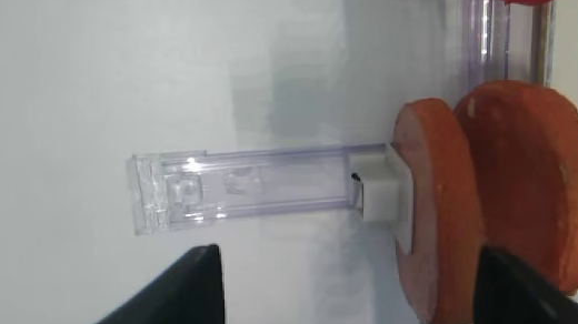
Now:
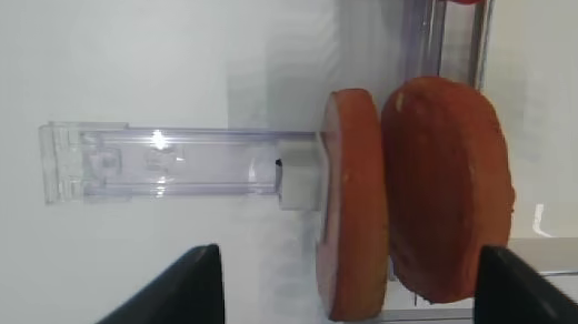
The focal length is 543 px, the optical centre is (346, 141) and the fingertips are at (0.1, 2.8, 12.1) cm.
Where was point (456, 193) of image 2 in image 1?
[546, 194]
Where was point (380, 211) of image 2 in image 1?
[476, 217]
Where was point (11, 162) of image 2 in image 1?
[100, 197]
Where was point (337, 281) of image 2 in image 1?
[438, 289]
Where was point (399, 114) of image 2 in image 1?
[472, 121]
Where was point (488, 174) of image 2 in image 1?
out of view
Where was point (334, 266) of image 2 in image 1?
[432, 275]
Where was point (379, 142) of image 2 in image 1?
[467, 149]
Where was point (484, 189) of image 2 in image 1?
[577, 188]
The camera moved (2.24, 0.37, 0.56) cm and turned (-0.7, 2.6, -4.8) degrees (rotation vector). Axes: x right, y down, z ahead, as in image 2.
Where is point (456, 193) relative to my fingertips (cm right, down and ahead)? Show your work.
Same point in image 1: (546, 194)
Lens distortion: small
Without the rotation = (546, 194) rotated by (0.7, -2.6, 4.8) degrees = (514, 202)
Parallax in x = 514 - 456 = 58 px
Pixels from centre = 514 - 346 = 168 px
Depth = (focal length · move right - pixels from centre · move ahead) / parallax = (543 · 2.24 - 168 · 0.56) / 58 = (1216.32 - 94.08) / 58 = 1122.24 / 58 = 19.3 cm
Right of the camera = (x - centre x) · depth / focal length = (456 - 346) · 19.3 / 543 = 3.9 cm
Down from the camera = (y - centre y) · depth / focal length = (193 - 141) · 19.3 / 543 = 1.8 cm
Offset = (right, down, depth) - fingertips = (3.9, 1.8, 19.3) - (0.1, 2.8, 12.1) = (3.8, -1.0, 7.2) cm
Between the fingers? no
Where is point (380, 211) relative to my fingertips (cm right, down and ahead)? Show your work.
Same point in image 1: (476, 217)
Lens distortion: small
Without the rotation = (476, 217) rotated by (0.7, -2.6, 4.8) degrees = (444, 219)
Parallax in x = 444 - 380 = 64 px
Pixels from centre = 444 - 346 = 98 px
Depth = (focal length · move right - pixels from centre · move ahead) / parallax = (543 · 2.24 - 98 · 0.56) / 64 = (1216.32 - 54.88) / 64 = 1161.44 / 64 = 18.1 cm
Right of the camera = (x - centre x) · depth / focal length = (380 - 346) · 18.1 / 543 = 1.1 cm
Down from the camera = (y - centre y) · depth / focal length = (211 - 141) · 18.1 / 543 = 2.3 cm
Offset = (right, down, depth) - fingertips = (1.1, 2.3, 18.1) - (0.1, 2.8, 12.1) = (1.0, -0.5, 6.0) cm
Between the fingers? no
